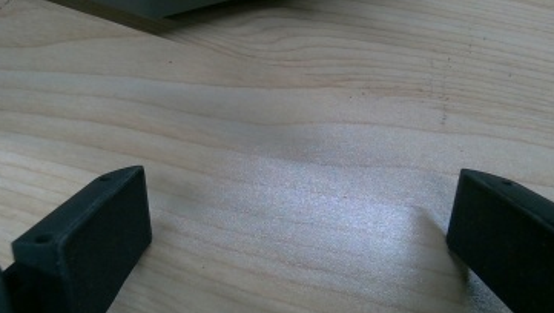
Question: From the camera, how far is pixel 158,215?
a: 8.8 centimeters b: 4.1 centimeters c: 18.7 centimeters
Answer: a

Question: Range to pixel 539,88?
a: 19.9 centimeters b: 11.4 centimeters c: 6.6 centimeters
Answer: b

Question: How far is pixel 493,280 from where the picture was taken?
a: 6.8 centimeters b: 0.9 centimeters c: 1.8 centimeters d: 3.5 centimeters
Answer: a

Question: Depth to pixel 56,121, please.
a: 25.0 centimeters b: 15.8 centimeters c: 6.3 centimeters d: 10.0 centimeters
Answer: d

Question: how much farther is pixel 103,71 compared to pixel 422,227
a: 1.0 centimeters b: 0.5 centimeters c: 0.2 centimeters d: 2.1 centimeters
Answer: d

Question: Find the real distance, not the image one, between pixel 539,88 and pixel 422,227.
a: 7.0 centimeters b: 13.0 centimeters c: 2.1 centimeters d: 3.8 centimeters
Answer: a

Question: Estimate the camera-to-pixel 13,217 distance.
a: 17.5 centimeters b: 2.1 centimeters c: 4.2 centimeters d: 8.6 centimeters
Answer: d

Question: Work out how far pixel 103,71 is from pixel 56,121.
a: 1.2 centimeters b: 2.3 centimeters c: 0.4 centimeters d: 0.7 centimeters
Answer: b

